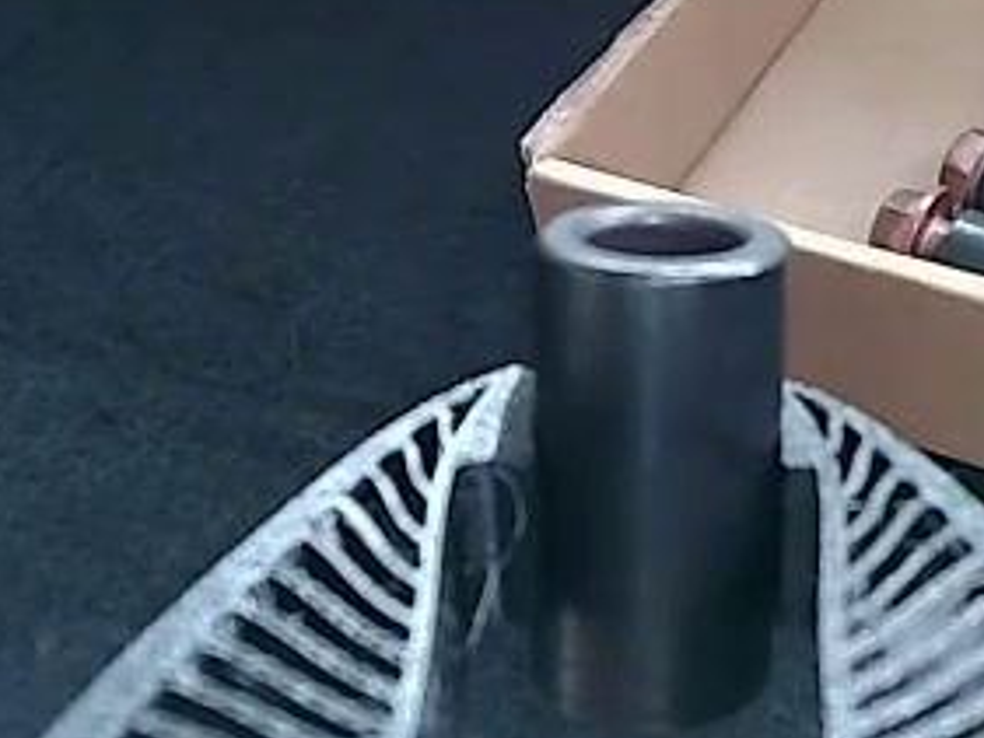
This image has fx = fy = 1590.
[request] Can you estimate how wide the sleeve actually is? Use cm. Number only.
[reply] 1.9
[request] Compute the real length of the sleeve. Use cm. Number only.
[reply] 3.9
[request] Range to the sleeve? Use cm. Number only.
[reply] 11.4
